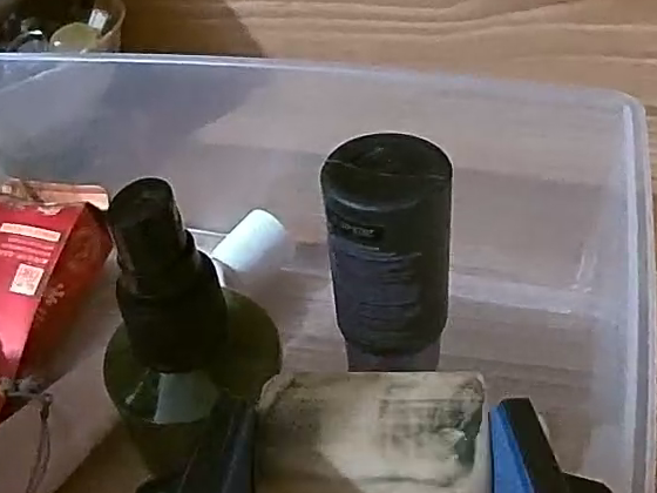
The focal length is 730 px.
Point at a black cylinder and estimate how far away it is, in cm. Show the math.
Pixel: (381, 187)
Edges: (330, 251), (448, 251)
Size in pixels = 448 − 330 = 118 px
True size ≈ 2.4 cm
Depth = focal length × true size / size in pixels = 730 × 2.4 / 118 = 14.8 cm
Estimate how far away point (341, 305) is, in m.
0.157
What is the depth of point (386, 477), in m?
0.115
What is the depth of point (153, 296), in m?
0.139
